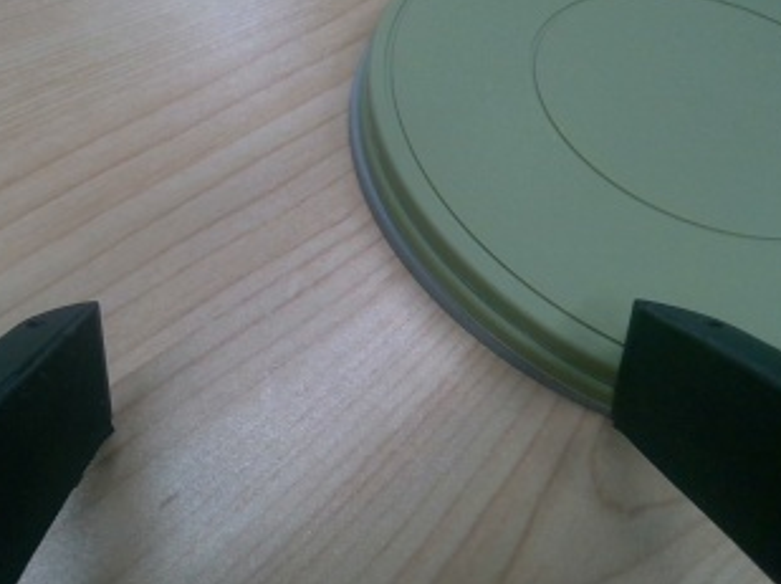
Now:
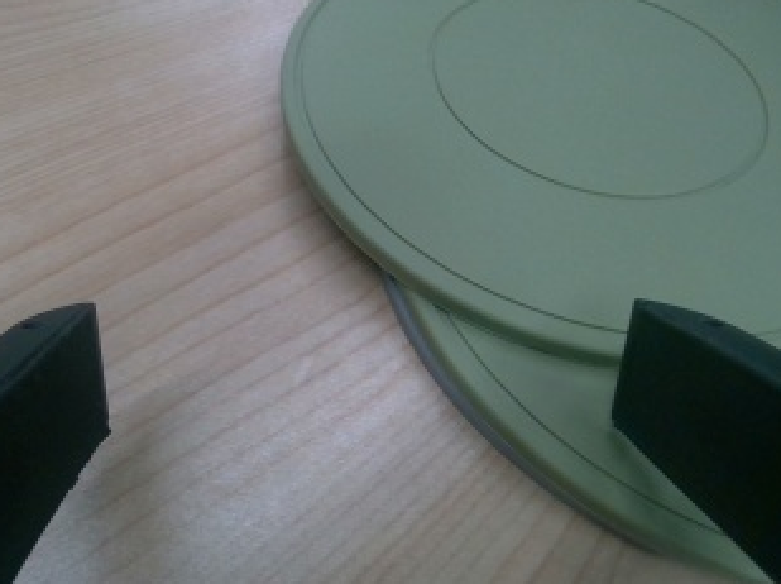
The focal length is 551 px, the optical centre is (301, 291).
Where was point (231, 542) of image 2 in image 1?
[237, 443]
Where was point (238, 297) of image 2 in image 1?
[226, 220]
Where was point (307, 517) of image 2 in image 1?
[308, 416]
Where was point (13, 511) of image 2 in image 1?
on the gripper
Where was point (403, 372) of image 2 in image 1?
[390, 281]
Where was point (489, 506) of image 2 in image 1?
[479, 396]
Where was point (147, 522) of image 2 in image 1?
[154, 431]
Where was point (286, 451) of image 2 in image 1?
[284, 358]
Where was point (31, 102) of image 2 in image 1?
out of view
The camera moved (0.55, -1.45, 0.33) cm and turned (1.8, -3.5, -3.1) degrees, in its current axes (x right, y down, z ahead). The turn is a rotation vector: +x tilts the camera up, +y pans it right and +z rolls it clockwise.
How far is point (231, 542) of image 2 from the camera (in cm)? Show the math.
In image 1: (237, 443)
Lens distortion: small
With the camera's turn undone = (237, 443) rotated by (-1.8, 3.5, 3.1) degrees = (262, 458)
Disparity in y = 458 − 542 = -84 px
Pixels from centre = 458 − 291 = 167 px
Depth = (focal length × move down − pixels from centre × move ahead) ÷ disparity = (551 × (-1.45) − 167 × 0.33) ÷ (-84) = (-798.95 − 55.11) ÷ (-84) = -854.06 ÷ (-84) = 10.2 cm
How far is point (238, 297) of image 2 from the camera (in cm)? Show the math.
In image 1: (226, 220)
Lens distortion: small
With the camera's turn undone = (226, 220) rotated by (-1.8, 3.5, 3.1) degrees = (264, 235)
Disparity in y = 235 − 297 = -62 px
Pixels from centre = 235 − 291 = -56 px
Depth = (focal length × move down − pixels from centre × move ahead) ÷ disparity = (551 × (-1.45) − (-56) × 0.33) ÷ (-62) = (-798.95 − (-18.48)) ÷ (-62) = -780.47 ÷ (-62) = 12.6 cm
